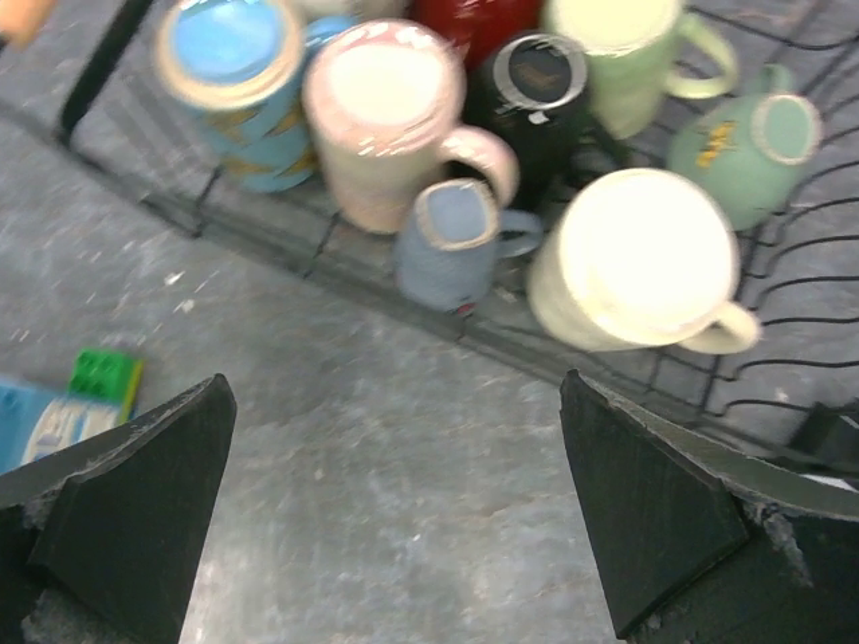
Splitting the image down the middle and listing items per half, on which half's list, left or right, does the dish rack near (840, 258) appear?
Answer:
right
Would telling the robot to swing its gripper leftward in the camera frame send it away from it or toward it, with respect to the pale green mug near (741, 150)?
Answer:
away from it
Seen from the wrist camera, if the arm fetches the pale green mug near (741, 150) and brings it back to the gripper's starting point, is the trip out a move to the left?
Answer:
no
